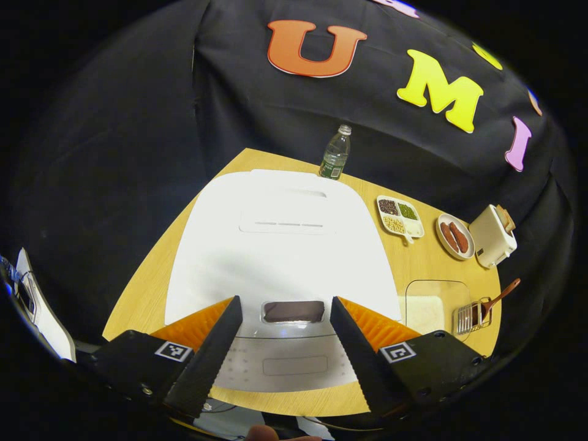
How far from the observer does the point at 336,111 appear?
20.31 inches

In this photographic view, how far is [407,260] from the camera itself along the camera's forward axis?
395mm

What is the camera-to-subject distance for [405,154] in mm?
565

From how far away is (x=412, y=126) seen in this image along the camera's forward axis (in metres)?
0.485

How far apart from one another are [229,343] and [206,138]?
2.547 feet

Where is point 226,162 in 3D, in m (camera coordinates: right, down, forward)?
(-0.277, -0.273, 0.737)

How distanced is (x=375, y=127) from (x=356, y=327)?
0.637m

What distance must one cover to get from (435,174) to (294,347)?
0.770m

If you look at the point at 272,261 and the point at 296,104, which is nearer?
the point at 272,261

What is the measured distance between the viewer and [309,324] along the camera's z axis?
0.136 metres

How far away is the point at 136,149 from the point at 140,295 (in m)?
0.494

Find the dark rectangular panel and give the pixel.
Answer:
(294, 310)

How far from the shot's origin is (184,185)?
0.694m

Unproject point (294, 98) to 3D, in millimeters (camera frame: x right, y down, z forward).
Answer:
(1, -436, 508)

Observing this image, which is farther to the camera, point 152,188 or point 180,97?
point 152,188

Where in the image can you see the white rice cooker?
(282, 245)

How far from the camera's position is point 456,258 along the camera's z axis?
41.9 cm

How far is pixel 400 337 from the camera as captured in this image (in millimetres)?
80

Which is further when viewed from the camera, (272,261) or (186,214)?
(186,214)
